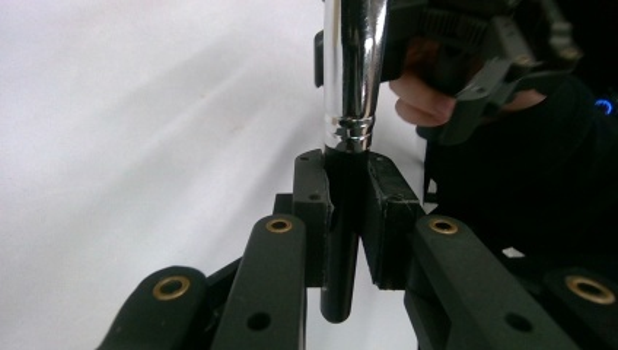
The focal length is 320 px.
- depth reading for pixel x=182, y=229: 17 cm
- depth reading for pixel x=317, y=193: 8 cm
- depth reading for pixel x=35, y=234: 13 cm
